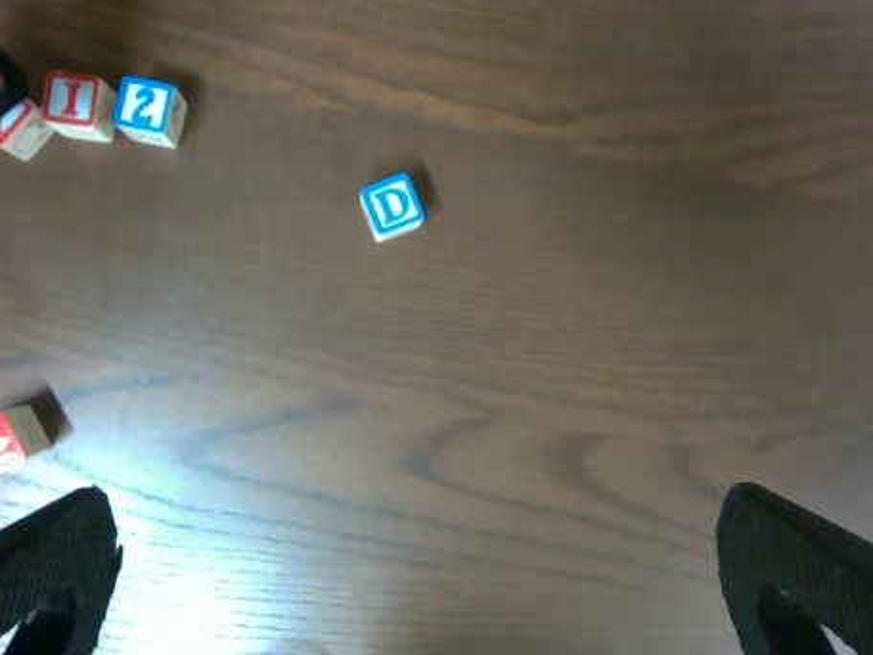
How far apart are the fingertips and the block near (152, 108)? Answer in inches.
13.0 inches.

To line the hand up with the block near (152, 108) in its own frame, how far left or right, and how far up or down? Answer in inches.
5.8 inches left; 1.1 inches up.

